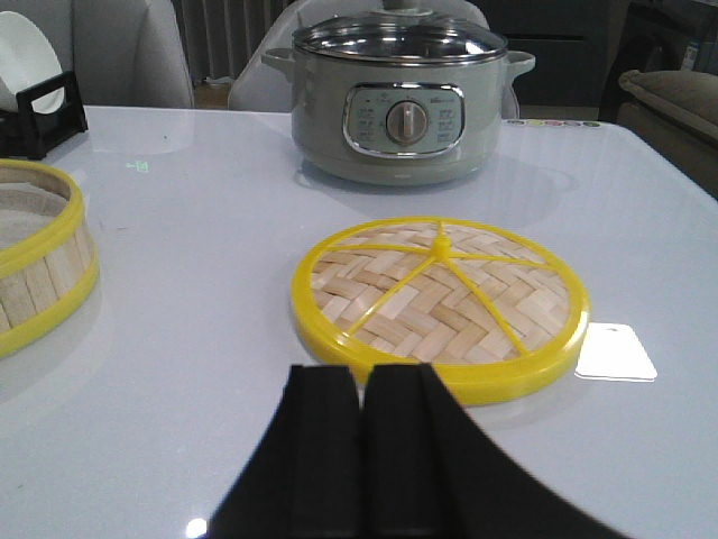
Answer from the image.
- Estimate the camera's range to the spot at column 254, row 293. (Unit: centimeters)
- 43.6 cm
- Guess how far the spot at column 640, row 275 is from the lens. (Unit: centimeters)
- 47.4 cm
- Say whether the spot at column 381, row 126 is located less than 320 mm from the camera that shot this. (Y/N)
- N
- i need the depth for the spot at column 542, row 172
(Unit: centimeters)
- 67.2 cm
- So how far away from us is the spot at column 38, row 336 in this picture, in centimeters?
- 38.0 cm
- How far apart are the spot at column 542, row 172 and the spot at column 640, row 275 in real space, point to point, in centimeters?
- 23.1 cm
